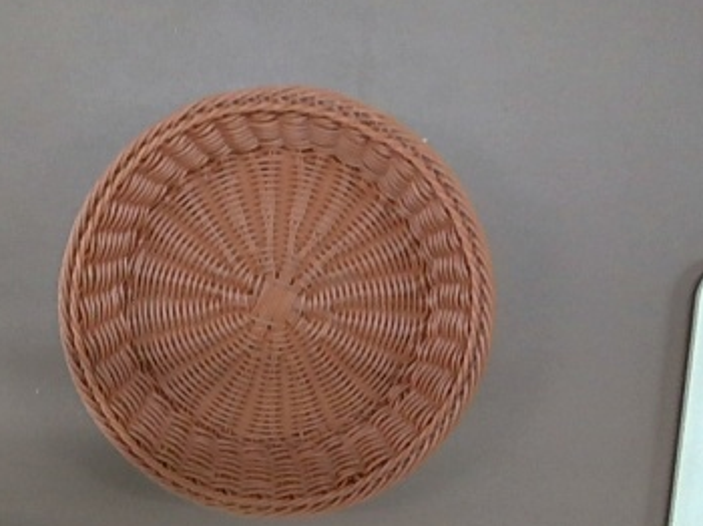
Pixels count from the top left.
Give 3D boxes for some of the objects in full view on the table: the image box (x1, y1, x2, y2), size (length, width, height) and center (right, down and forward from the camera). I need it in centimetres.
1. brown wicker basket: [60, 88, 494, 514]; [28.2, 28.2, 6.1]; [-5.2, 2.9, 54.7] cm

